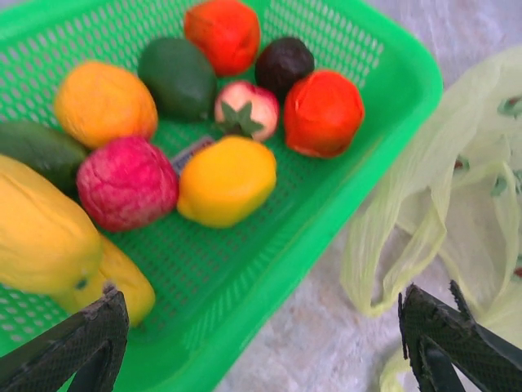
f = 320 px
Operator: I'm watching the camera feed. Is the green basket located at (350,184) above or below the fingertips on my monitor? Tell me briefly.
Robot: In the image, the green basket located at (350,184) is above the fingertips.
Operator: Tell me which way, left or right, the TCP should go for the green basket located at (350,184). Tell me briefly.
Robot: I'd say right.
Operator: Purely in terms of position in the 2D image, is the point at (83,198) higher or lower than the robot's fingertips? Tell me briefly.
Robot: The point at (83,198) is higher in the 2D image.
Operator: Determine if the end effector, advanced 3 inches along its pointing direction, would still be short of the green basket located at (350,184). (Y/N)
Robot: Y
